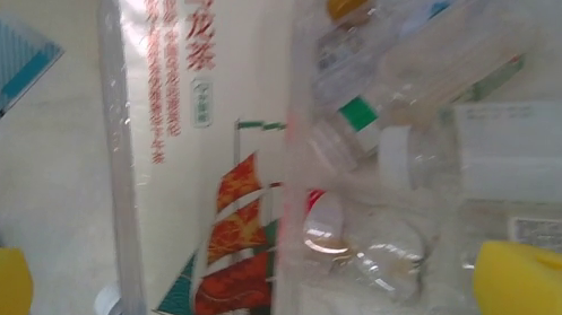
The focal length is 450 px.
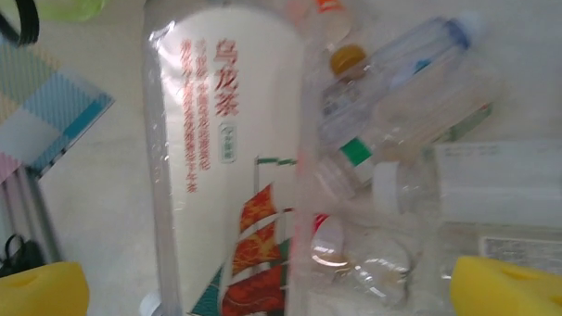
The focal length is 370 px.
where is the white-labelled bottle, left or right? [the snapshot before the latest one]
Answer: right
